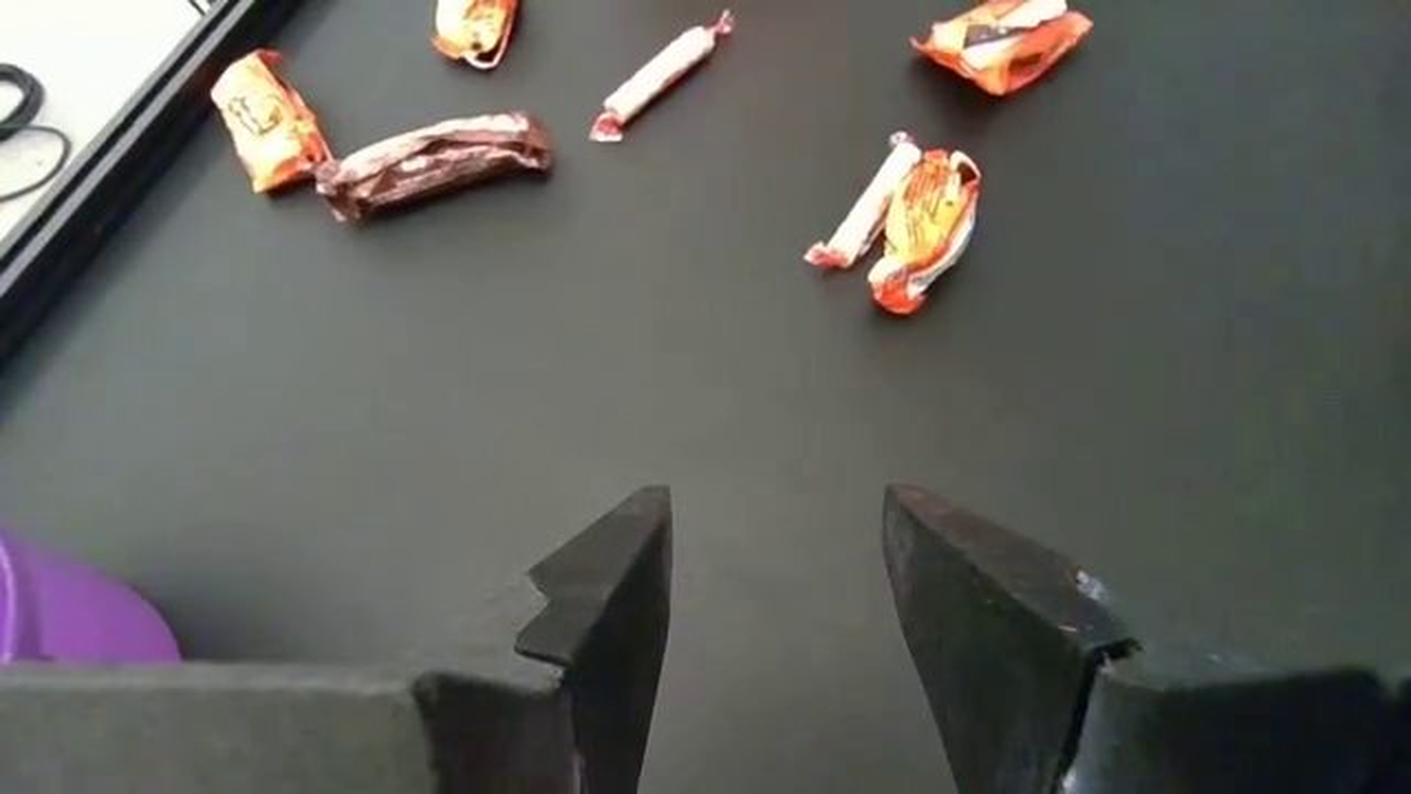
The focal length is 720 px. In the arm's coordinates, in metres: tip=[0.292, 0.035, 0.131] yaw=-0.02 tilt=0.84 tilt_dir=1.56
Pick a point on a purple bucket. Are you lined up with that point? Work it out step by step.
Purple bucket: pixel (80, 618)
Where the gripper would land if lowered vertically: (747, 663)
Error right in the picture: about -0.183 m
Error up in the picture: about 0.004 m
Picture right, in the arm's axes = (cos(yaw), sin(yaw)) = (cos(-0.02), sin(-0.02)) = (1.000, -0.020)
Picture up, in the arm's axes = (-sin(yaw), cos(yaw)) = (0.020, 1.000)
Move = error right * picture right + error up * picture up = -0.183 * (1.000, -0.020) + 0.004 * (0.020, 1.000) = (-0.183, 0.008) m
New position = tip + move = (0.292, 0.035) + (-0.183, 0.008) = (0.109, 0.043) m
Length of the move = sqrt((-0.183)^2 + 0.008^2) = 0.183 m
Lined up (within 0.02 m)? 0.183 >= 0.02, so no
